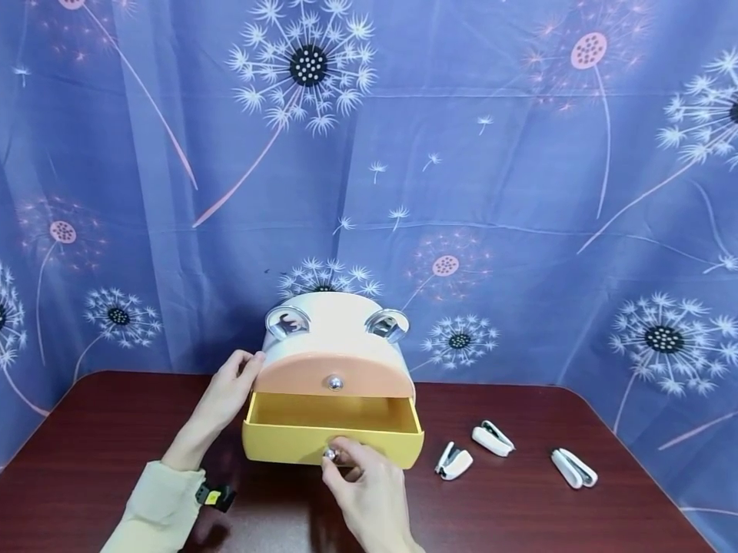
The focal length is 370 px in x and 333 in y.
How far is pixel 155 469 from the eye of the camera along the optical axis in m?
0.370

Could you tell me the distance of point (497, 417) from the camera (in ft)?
2.338

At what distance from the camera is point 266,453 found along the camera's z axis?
0.455m

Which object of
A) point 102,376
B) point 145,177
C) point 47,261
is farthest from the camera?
point 102,376

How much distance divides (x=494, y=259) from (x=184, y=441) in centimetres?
53.4

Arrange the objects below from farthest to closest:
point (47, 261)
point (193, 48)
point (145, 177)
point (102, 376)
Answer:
point (102, 376), point (47, 261), point (145, 177), point (193, 48)

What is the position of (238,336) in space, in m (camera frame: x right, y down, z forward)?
(-0.242, 0.125, 0.650)

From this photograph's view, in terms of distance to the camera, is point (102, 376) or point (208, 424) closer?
point (208, 424)

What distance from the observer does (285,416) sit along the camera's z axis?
52.2cm

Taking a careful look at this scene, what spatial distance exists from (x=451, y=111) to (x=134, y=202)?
1.520 feet

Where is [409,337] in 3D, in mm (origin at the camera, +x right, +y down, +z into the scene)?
(73, 127, 702)

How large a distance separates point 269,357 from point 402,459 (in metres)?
0.224

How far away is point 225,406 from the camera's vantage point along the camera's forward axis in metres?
0.429

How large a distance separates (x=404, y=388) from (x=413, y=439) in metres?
0.070

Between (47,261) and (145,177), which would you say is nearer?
(145,177)

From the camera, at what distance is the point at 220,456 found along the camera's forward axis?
54.0cm

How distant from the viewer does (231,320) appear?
62.9cm

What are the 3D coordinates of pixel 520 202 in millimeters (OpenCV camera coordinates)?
(224, -124, 588)

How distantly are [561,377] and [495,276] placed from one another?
0.343 m

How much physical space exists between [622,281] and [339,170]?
53.8 cm

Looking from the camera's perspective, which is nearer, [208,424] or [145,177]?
[208,424]

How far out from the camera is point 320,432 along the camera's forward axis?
45.0 centimetres

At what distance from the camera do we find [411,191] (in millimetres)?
548
